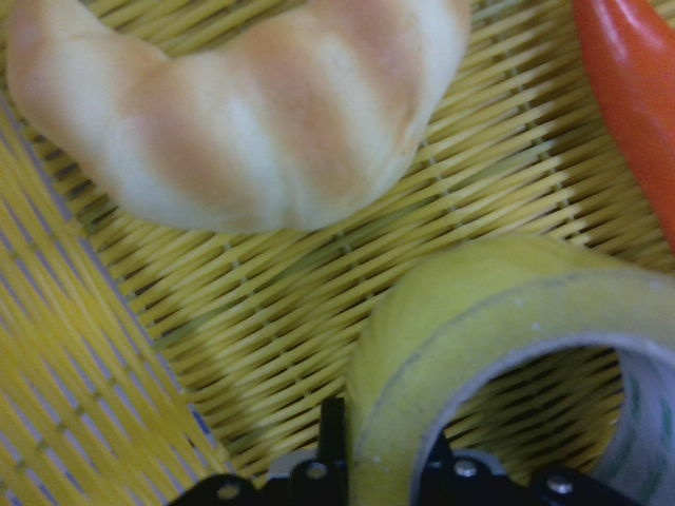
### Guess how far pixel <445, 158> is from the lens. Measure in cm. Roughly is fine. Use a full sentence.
Measured from the camera, pixel <445, 158> is 15 centimetres away.

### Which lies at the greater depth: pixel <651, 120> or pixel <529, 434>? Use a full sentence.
Ranking pixel <651, 120> and pixel <529, 434> by depth, the farther comes out as pixel <529, 434>.

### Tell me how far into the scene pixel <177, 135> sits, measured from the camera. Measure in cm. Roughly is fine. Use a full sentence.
From the lens, pixel <177, 135> is about 11 centimetres away.

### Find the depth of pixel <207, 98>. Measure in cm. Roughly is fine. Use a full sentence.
Looking through the camera, pixel <207, 98> is about 11 centimetres away.

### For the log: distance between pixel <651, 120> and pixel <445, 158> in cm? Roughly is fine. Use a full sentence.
The distance from pixel <651, 120> to pixel <445, 158> is 6 centimetres.

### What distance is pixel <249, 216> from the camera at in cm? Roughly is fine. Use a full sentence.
By my estimate, pixel <249, 216> is 12 centimetres from the camera.

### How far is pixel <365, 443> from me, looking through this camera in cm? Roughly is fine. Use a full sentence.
Pixel <365, 443> is at a depth of 10 centimetres.

